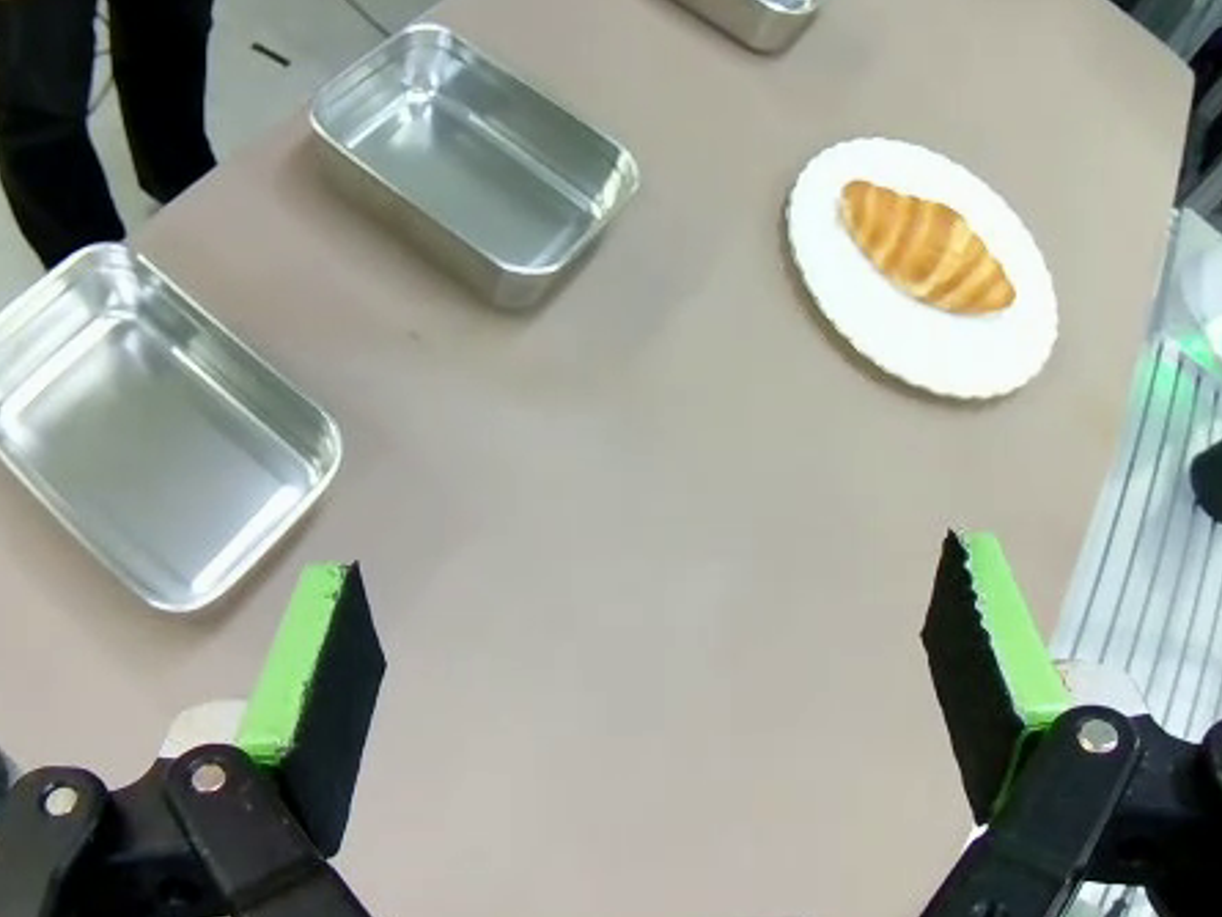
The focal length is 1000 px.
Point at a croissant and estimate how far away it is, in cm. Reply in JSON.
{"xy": [921, 242], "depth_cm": 68.2}
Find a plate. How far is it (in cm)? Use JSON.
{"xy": [946, 352], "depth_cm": 65.7}
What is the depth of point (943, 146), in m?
0.798
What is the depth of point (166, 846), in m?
0.087
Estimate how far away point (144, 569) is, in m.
0.447
